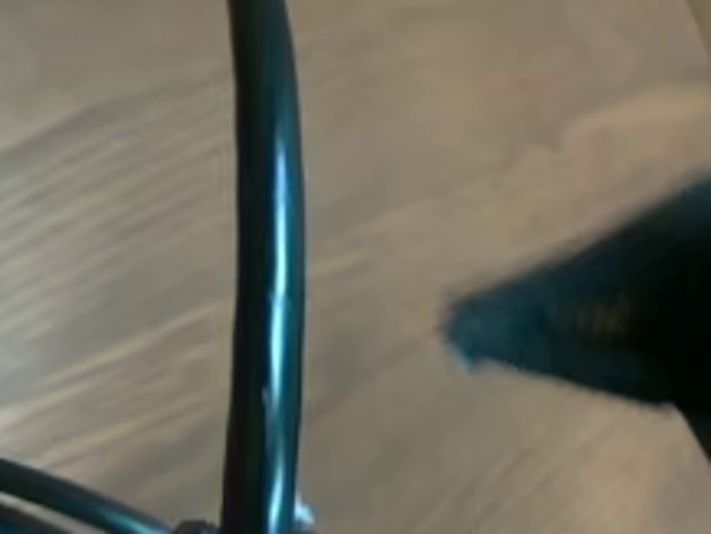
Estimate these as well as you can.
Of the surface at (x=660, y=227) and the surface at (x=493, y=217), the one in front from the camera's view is the surface at (x=660, y=227).
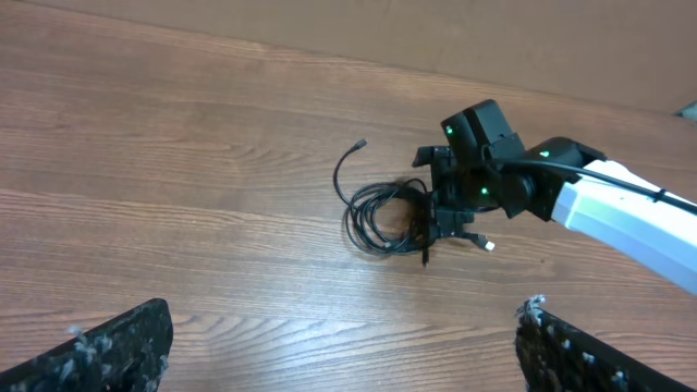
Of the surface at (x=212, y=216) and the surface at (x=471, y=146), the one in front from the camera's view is the surface at (x=471, y=146).
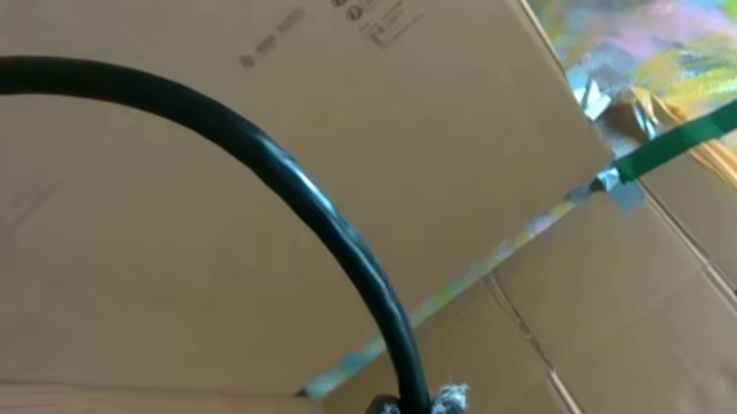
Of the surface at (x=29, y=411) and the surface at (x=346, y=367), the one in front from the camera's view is the surface at (x=29, y=411).
